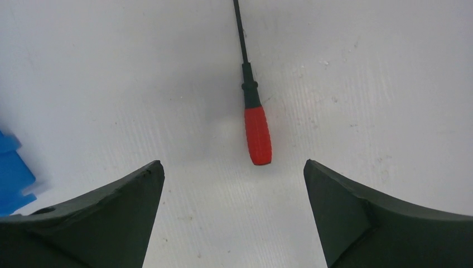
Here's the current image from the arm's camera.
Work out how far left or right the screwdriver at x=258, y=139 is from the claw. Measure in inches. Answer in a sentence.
The lateral move that lines the hand up with the screwdriver at x=258, y=139 is 0.9 inches to the right.
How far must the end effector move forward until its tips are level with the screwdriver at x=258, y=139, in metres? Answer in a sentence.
Along where the gripper points, the separation between its tips and the screwdriver at x=258, y=139 is 0.062 metres.
